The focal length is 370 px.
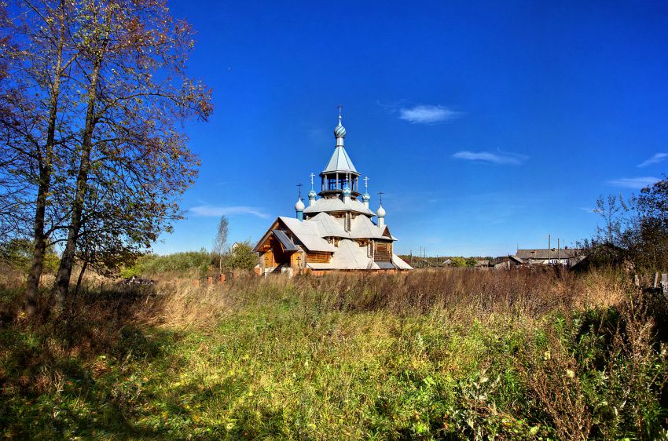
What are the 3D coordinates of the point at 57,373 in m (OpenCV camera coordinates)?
(-4.00, 2.23, 5.42)

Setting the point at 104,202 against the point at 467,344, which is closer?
the point at 467,344

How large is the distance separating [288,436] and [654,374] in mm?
4729

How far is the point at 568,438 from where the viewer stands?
3504 mm

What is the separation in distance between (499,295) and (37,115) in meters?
12.4

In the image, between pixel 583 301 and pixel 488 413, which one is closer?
pixel 488 413

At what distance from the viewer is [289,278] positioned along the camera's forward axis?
1477 cm

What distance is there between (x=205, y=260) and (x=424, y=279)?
27.3 m

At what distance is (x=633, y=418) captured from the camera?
351 centimetres

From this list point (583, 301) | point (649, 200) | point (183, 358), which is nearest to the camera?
point (183, 358)

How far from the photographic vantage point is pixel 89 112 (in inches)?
331

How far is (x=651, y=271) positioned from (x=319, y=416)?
1616cm

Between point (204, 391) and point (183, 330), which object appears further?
point (183, 330)

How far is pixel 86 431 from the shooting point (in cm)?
438

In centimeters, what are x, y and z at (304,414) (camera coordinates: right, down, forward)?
(-36, 238, 457)

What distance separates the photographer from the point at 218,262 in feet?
120

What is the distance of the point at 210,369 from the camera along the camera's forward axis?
618cm

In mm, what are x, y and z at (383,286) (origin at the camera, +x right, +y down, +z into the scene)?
(1632, 2180, 12430)

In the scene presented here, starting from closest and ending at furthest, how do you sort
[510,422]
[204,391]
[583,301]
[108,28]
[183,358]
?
[510,422], [204,391], [183,358], [108,28], [583,301]

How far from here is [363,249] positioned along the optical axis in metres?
33.0

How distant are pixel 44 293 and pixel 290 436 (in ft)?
28.3

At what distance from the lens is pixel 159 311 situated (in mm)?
9609

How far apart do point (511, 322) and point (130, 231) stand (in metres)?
8.90
